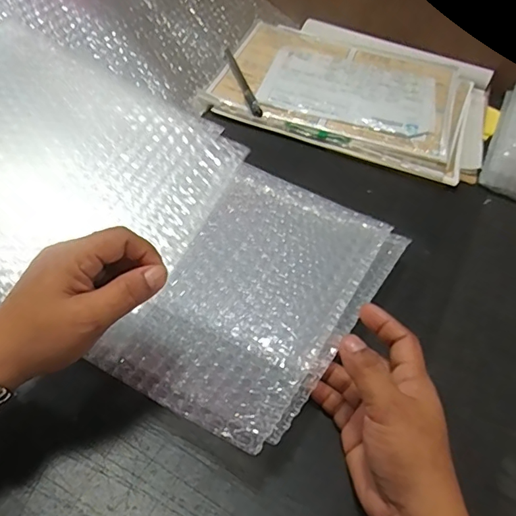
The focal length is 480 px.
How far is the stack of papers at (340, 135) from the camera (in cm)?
63.3
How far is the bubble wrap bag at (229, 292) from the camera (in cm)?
37.7
